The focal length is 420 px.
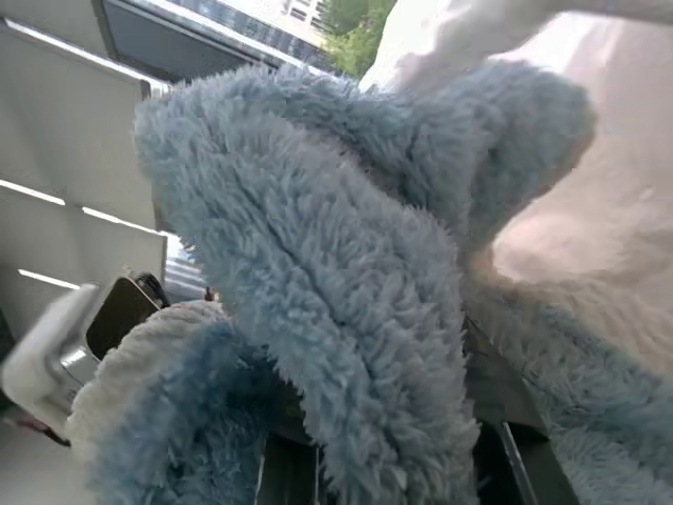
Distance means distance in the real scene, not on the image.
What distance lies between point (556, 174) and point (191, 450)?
8.1 centimetres

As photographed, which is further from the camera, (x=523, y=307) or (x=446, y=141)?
(x=523, y=307)

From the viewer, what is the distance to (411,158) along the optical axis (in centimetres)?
7.0

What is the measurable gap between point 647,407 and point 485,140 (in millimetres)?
63

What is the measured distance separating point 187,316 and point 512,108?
2.77 inches

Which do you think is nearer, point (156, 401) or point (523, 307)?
point (156, 401)

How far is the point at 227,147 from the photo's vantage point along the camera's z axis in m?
0.06

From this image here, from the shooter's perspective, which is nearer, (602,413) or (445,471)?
(445,471)

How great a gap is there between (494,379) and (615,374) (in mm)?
40

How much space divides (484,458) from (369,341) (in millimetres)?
25

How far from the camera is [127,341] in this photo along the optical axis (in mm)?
83

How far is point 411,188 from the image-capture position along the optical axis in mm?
71

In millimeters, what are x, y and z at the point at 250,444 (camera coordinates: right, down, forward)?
(-12, 31, 68)

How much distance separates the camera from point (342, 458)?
0.05m

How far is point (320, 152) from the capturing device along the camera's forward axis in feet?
0.21

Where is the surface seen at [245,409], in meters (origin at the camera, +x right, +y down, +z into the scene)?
(-0.013, 0.026, 0.069)

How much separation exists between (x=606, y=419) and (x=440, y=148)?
66 millimetres

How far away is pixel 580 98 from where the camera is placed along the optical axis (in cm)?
7.6

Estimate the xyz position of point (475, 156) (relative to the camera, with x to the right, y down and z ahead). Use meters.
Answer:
(0.025, -0.016, 0.070)

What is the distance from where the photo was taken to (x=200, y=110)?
0.204 feet

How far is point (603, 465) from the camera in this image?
0.262ft
